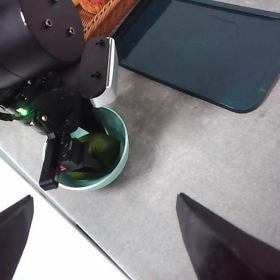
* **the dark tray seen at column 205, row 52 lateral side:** right
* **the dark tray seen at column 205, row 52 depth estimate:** 39.2cm
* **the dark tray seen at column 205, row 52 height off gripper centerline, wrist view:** 5.0cm up
